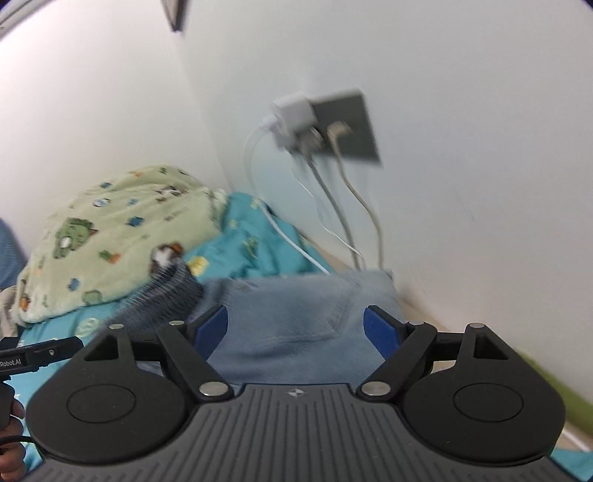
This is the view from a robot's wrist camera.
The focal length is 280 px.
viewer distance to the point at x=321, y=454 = 1.5 in
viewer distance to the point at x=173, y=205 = 30.4 in
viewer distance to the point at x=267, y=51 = 14.1 in
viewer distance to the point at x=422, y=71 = 6.9 in
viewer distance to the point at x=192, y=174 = 47.1 in
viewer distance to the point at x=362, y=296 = 10.3 in
